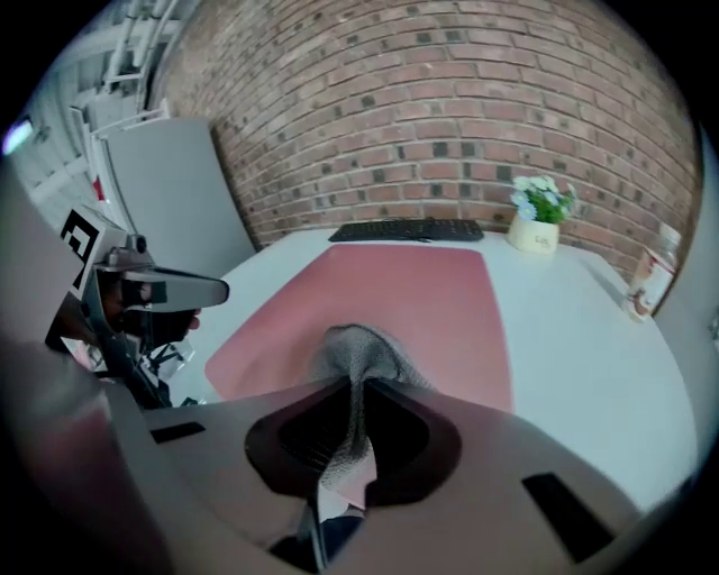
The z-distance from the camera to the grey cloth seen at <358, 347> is 0.110m.
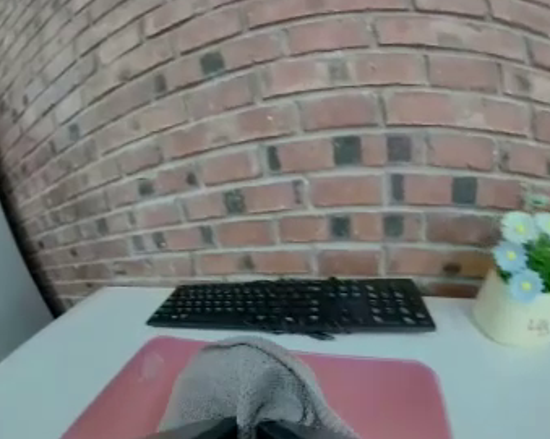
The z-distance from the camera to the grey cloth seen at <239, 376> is 0.095m.
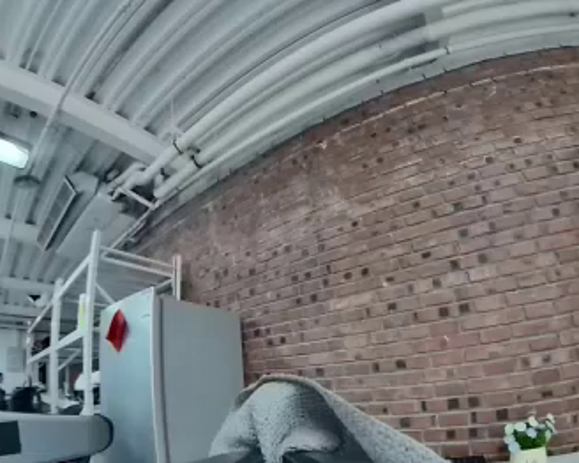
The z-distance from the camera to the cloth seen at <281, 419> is 0.088m.
